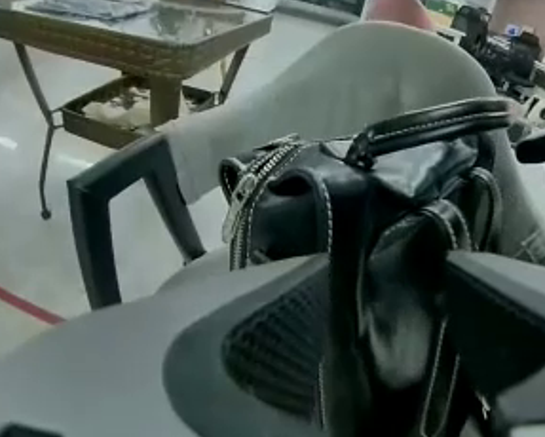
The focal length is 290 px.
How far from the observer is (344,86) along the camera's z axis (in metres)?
0.37

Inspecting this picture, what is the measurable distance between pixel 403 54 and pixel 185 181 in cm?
34.6

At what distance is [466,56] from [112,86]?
1.12 meters

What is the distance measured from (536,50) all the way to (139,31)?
5.06 meters

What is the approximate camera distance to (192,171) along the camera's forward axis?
1.195 ft

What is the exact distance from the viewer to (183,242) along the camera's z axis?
1.412 ft

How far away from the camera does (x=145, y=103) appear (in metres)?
0.92

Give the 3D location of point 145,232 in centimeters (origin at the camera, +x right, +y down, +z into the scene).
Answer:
(-21.3, 3.0, 51.5)

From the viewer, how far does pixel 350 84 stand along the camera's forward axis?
1.220 ft

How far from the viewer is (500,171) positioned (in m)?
0.28

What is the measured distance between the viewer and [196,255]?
0.47 metres

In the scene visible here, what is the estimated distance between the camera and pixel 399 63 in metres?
0.34

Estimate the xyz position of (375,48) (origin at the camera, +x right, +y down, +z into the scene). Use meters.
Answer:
(0.137, -0.241, 0.343)

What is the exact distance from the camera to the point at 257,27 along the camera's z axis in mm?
755

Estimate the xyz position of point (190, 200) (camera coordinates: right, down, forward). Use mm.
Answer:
(-105, -20, 392)

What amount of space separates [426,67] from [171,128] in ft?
1.14

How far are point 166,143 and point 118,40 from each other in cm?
30.8
